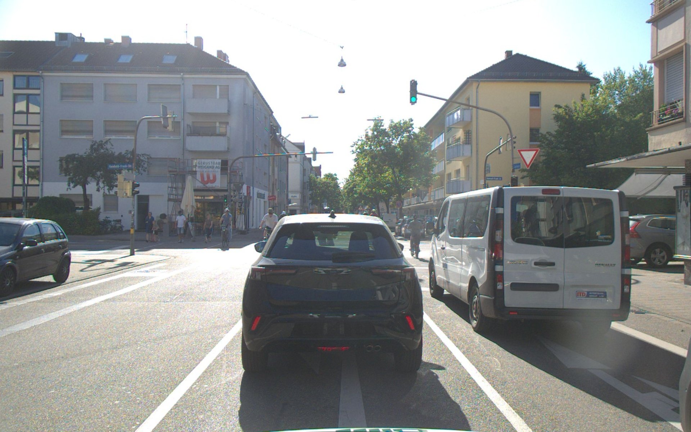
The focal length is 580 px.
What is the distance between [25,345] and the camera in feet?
22.9

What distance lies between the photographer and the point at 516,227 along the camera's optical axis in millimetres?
7354

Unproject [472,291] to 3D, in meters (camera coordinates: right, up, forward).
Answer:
(1.76, -1.09, 8.44)

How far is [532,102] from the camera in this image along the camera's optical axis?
50.1 meters

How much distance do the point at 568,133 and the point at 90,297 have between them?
35.7 metres

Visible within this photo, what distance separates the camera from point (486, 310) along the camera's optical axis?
7.66m

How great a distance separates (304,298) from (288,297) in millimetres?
184

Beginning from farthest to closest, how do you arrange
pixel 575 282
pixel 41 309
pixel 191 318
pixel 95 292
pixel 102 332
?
pixel 95 292
pixel 41 309
pixel 191 318
pixel 102 332
pixel 575 282

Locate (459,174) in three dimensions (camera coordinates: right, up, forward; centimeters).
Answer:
(1009, 337, 5432)

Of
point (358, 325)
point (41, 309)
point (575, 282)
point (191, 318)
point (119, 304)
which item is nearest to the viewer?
point (358, 325)

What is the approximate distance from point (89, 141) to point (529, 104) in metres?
35.5

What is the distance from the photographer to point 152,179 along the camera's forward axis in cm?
4648

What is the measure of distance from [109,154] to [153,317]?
36.1 meters

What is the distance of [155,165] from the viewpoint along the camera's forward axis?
46694mm

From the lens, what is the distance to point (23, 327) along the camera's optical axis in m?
8.05

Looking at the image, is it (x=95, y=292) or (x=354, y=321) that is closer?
(x=354, y=321)

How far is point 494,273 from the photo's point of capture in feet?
24.2

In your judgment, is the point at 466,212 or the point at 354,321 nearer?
the point at 354,321

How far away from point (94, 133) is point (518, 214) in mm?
45618

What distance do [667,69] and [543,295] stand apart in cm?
1089

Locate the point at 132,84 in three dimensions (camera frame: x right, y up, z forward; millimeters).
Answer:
(-17537, 9810, 46538)

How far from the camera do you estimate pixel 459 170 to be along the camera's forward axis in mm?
51807

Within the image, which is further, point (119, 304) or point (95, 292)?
point (95, 292)
